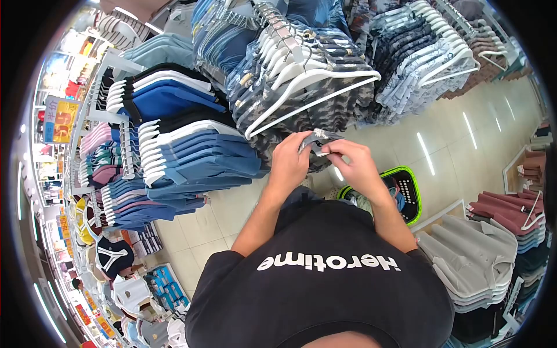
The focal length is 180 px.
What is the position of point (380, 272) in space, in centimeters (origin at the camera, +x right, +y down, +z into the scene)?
(14.3, 13.3, 22.1)

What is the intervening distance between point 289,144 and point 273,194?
100 mm

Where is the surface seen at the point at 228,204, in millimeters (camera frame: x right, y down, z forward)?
(-578, 184, 1684)

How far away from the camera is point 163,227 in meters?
2.03

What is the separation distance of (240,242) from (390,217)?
329 mm

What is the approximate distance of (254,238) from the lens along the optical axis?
36.4 cm

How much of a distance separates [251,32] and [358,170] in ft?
1.40

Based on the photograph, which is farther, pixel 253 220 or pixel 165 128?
pixel 165 128

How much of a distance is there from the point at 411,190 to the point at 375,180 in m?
0.93

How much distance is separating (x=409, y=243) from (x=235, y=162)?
0.58 meters

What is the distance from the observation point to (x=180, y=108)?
48.7cm

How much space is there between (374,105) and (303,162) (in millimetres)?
829

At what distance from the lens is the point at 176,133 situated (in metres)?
0.49

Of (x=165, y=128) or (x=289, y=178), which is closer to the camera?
(x=289, y=178)

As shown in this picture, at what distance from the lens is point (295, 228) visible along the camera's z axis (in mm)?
365

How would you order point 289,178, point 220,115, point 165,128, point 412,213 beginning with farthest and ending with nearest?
1. point 412,213
2. point 220,115
3. point 165,128
4. point 289,178

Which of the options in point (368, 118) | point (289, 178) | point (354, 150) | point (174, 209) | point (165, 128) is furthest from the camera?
point (368, 118)

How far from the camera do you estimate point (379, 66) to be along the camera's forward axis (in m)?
0.48

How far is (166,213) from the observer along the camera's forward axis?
2.721 ft

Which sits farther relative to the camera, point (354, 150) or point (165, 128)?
point (165, 128)

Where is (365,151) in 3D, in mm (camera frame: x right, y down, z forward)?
(143, -63, 299)

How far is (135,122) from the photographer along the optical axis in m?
0.42

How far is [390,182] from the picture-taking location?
111.8cm
